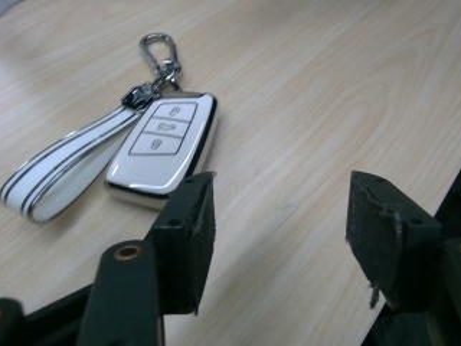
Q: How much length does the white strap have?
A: approximately 3 inches
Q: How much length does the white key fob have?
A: approximately 3 inches
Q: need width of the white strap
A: approximately 1 inch
